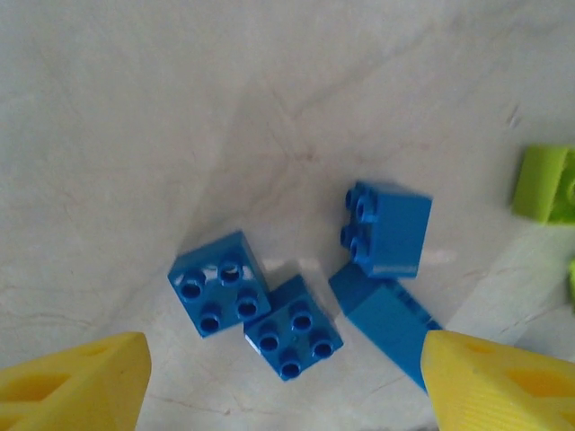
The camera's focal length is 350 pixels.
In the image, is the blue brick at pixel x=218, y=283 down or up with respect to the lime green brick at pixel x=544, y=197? down
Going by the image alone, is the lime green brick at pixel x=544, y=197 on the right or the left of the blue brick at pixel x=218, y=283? right
